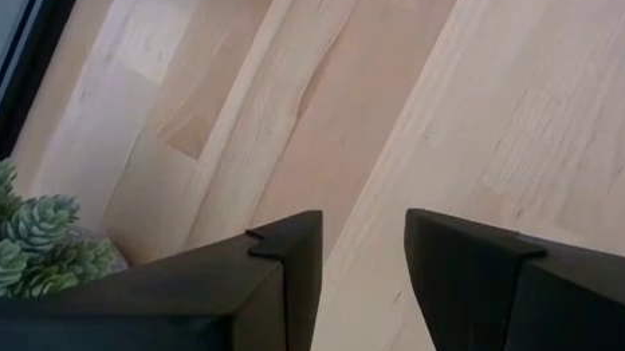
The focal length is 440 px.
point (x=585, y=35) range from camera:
18.5 centimeters.
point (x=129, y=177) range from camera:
26.9 centimeters.
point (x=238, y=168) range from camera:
24.2 centimeters.
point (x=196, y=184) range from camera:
25.1 centimeters.
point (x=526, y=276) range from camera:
6.0 centimeters.
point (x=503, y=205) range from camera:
19.2 centimeters.
